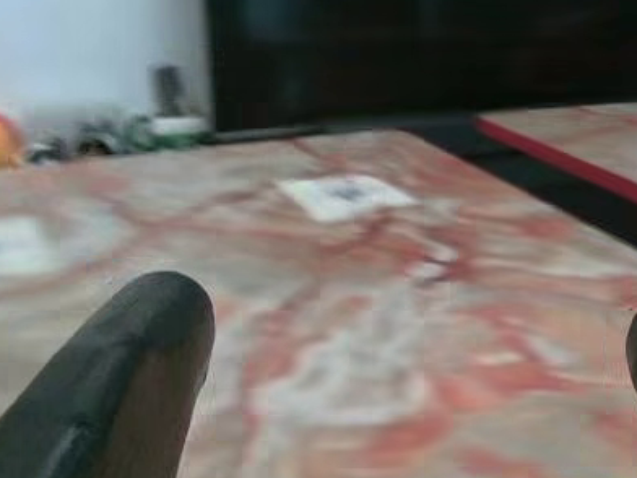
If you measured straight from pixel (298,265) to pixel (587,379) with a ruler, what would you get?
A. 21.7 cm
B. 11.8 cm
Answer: A
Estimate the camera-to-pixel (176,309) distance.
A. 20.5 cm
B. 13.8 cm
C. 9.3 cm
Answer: C
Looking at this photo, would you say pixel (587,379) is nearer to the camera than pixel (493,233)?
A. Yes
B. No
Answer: A
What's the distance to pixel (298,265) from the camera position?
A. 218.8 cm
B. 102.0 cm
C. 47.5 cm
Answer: C
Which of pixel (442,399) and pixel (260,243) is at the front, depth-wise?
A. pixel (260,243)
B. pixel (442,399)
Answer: B
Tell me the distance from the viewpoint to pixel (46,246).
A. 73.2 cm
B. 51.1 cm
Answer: B
